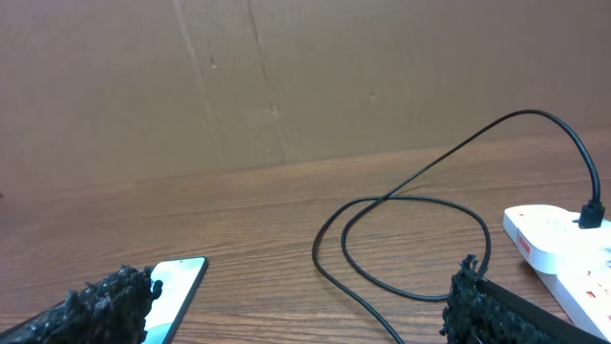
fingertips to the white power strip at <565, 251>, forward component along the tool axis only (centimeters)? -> Something like 13.2 cm.
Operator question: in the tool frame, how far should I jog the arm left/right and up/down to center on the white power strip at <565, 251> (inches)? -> The sideways and vertical offset from the gripper's axis to the white power strip at <565, 251> is 8.5 in to the right and 3.7 in down.
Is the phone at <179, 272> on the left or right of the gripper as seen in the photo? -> Left, that's it.
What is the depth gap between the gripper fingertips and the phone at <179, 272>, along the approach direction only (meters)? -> The phone at <179, 272>: 0.233 m.
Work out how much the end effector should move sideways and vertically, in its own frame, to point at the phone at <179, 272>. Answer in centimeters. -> The sideways and vertical offset from the gripper's axis to the phone at <179, 272> is 16.1 cm to the left and 21.3 cm down.
